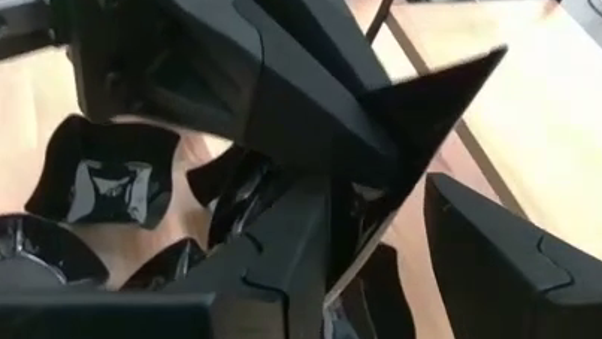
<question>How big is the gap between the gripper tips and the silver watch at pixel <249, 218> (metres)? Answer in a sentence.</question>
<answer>I can't find the silver watch in this picture.</answer>
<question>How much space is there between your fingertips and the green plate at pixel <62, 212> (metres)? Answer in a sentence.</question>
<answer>I can't spot any green plate.</answer>
